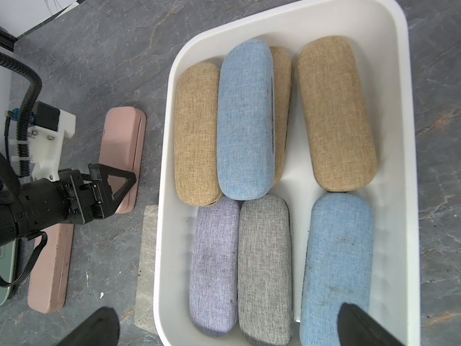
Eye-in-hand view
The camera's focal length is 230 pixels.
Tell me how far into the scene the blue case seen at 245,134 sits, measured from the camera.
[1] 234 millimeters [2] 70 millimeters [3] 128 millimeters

[1]

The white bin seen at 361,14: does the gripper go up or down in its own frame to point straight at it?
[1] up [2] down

[1]

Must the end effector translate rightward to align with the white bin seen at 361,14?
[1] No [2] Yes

[2]

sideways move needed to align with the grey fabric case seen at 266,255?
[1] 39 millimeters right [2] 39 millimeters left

[1]

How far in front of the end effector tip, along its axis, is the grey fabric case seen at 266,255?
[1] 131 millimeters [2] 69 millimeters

[1]

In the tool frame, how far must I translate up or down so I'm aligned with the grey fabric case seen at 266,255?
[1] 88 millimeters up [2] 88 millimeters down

[2]

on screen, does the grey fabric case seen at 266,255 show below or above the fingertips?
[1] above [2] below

[1]

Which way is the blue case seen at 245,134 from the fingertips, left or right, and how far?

15 millimeters right

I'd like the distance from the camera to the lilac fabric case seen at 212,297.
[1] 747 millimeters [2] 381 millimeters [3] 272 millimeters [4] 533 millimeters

[3]

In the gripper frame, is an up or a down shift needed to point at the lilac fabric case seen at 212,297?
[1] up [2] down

[2]

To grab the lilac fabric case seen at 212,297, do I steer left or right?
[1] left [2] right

[1]

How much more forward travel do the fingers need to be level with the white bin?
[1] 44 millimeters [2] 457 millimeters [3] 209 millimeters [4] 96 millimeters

[3]

